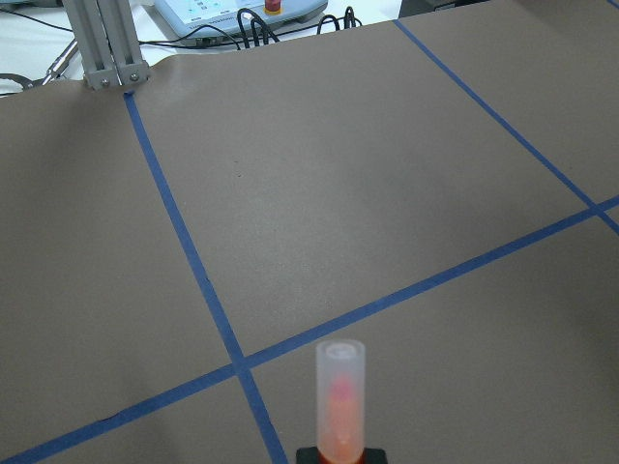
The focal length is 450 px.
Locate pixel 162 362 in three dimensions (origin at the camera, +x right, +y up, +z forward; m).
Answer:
(-0.112, -0.098, 0.341)

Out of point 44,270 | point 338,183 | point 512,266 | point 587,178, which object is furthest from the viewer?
point 587,178

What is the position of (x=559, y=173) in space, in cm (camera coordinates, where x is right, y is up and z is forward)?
(27.7, 6.7, 49.6)

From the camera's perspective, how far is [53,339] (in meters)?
0.34

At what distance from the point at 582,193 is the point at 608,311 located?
0.14 metres

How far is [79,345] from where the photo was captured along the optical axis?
34.4cm

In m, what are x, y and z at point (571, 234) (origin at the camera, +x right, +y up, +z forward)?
(0.260, -0.001, 0.445)

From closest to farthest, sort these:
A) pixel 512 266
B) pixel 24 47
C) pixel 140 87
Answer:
pixel 512 266
pixel 140 87
pixel 24 47

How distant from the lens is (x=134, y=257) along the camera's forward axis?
394 millimetres

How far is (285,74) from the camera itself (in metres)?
0.57

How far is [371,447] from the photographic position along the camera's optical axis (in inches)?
12.41

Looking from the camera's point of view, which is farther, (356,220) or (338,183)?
(338,183)

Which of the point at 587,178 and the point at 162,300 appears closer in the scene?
the point at 162,300

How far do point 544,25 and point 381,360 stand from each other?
62.4cm

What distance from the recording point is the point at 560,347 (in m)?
0.37

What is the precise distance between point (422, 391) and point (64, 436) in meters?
0.26

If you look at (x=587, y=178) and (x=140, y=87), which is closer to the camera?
(x=587, y=178)

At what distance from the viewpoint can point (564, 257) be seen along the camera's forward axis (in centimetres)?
42.7

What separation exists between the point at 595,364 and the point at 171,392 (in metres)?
0.34

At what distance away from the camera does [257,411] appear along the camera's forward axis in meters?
0.33

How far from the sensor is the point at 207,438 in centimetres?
31.2

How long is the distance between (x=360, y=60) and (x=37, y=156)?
15.89 inches

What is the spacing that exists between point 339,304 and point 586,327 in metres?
0.21
